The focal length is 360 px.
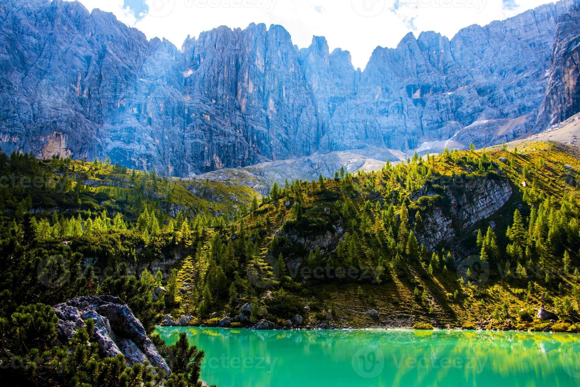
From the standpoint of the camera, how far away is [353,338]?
71625 mm

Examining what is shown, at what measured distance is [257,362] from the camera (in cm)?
5012

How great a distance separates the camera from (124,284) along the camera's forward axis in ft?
83.9

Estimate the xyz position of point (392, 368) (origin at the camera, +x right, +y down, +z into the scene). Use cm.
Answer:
(1346, 2286, 4653)

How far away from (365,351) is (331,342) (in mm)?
10730

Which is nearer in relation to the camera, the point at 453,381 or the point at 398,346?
the point at 453,381

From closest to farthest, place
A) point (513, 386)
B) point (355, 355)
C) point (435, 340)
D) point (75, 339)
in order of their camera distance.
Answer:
point (75, 339) < point (513, 386) < point (355, 355) < point (435, 340)

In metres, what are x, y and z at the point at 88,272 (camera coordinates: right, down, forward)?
(-13.26, 5.22, 23.44)

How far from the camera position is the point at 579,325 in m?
77.7

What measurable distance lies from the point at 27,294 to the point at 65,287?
307cm

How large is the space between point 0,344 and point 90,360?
274 centimetres

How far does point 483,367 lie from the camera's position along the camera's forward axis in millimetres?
46875

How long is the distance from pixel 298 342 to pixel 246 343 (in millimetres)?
9912

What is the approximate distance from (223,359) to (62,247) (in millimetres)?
33873

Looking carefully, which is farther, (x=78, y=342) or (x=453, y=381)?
(x=453, y=381)

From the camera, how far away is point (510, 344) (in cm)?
6456

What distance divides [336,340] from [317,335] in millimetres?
8394

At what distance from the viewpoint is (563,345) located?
61.8 metres

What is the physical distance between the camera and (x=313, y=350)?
59.8 meters

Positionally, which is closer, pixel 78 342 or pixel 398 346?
pixel 78 342

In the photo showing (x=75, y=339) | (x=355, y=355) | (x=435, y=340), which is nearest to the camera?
(x=75, y=339)

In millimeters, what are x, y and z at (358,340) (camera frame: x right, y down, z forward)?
(13130, 28429, 68562)

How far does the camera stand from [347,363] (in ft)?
162
